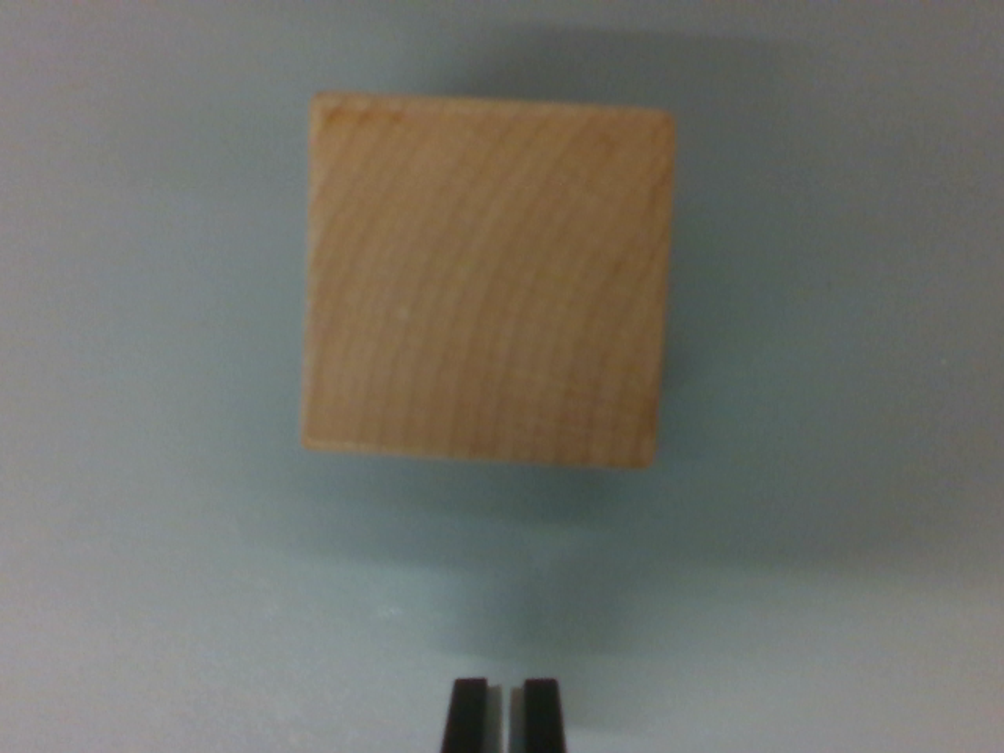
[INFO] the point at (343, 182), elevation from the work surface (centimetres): 4.1
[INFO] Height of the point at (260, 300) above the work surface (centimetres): 0.0
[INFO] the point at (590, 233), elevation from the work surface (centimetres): 4.2
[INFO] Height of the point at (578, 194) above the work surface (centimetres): 4.2
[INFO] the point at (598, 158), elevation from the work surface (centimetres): 4.2
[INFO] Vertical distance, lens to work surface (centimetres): 15.9
